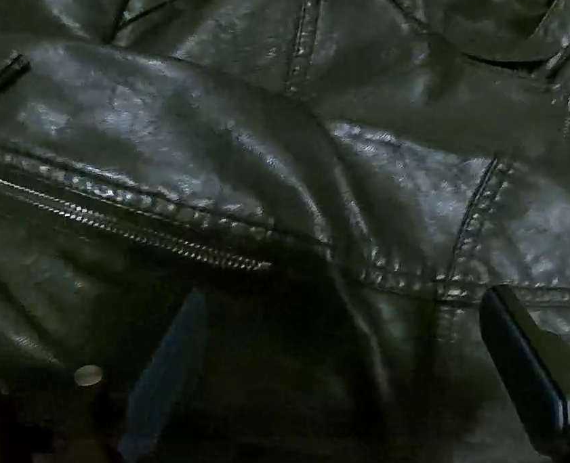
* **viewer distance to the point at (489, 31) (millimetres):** 178
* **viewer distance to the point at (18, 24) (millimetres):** 132
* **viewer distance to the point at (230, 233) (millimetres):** 128
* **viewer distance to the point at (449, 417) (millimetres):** 133
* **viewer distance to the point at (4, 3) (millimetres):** 130
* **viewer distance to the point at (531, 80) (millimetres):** 178
